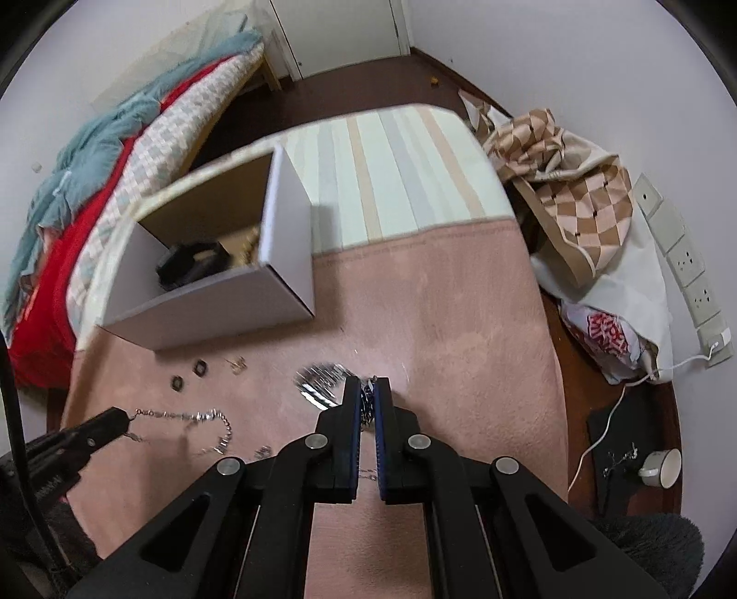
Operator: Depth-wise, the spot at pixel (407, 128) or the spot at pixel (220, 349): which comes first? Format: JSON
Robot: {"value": "spot at pixel (220, 349)"}
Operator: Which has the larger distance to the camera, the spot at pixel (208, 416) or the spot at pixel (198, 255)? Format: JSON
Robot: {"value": "spot at pixel (198, 255)"}
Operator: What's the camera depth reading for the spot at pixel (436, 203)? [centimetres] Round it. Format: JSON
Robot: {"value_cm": 22}
